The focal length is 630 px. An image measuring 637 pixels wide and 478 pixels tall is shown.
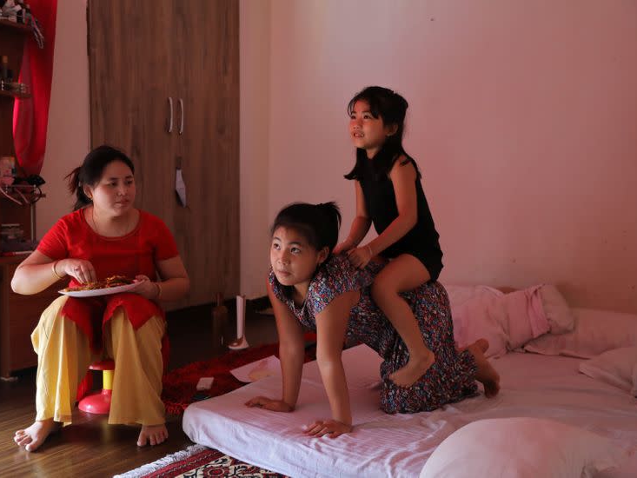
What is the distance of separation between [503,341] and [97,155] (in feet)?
5.84

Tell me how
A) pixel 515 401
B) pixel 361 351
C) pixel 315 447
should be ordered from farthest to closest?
pixel 361 351, pixel 515 401, pixel 315 447

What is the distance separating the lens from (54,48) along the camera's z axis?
10.2ft

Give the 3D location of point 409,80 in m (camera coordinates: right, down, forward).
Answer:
(0.53, -0.92, 3.61)

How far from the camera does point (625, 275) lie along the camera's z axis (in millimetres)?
2968

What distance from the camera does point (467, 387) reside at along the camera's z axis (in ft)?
6.74

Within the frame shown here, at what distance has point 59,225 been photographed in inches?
84.4

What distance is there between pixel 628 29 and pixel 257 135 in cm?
237

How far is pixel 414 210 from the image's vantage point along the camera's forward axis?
2050 mm

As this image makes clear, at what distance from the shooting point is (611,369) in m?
2.25

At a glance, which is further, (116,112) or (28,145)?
(116,112)

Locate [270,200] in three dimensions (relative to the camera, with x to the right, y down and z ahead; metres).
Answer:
(-0.34, -0.27, 4.42)

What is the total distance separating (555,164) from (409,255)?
4.85 ft

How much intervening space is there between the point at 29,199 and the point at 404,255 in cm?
186

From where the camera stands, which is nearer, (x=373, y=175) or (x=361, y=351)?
(x=373, y=175)

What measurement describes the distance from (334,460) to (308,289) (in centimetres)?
46

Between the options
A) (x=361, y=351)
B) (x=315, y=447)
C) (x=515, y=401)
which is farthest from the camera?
(x=361, y=351)

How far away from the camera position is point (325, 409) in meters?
1.94

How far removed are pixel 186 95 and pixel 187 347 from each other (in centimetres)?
161

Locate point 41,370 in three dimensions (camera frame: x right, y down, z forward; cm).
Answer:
(-87, 41, 196)

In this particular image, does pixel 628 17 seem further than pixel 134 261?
Yes

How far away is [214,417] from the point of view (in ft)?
6.26

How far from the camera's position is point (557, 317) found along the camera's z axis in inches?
106
